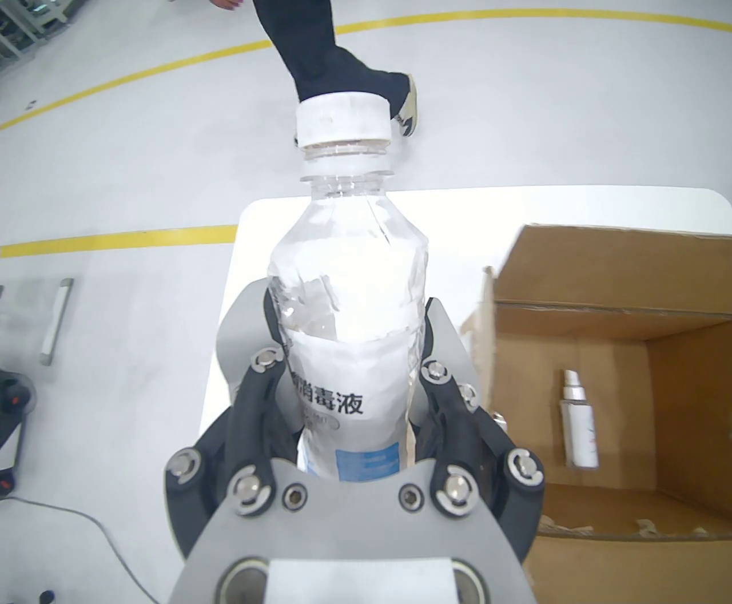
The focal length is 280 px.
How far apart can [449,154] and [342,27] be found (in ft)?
4.004

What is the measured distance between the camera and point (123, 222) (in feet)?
4.923

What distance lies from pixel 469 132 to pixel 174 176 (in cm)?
162.1

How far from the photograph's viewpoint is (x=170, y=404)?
1.167 meters

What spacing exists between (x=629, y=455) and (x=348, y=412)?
1.736 feet

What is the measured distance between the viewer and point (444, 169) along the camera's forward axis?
1.258m

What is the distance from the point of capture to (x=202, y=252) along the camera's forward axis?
1.358 metres

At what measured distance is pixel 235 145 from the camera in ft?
4.949

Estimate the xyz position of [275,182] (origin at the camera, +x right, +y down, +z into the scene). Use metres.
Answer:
(-0.413, -0.632, 1.395)

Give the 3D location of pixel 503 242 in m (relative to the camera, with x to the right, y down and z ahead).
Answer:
(0.272, -0.116, 0.497)

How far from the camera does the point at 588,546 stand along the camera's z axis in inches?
9.01

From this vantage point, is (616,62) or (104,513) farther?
(616,62)

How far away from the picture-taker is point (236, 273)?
1.860 ft

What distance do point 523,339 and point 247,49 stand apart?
2.409m

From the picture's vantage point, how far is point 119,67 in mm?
1958

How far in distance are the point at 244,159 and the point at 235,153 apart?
8.3 centimetres

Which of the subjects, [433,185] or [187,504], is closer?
[187,504]

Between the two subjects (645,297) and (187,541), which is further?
(645,297)

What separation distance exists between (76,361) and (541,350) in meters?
1.938

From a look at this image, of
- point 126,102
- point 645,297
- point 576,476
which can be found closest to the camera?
point 645,297

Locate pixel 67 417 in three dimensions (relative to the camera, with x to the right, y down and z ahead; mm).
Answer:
(-1408, 546, 1220)

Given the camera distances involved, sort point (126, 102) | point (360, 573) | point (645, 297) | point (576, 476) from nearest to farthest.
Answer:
point (360, 573) < point (645, 297) < point (576, 476) < point (126, 102)

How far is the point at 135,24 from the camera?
210.5 centimetres
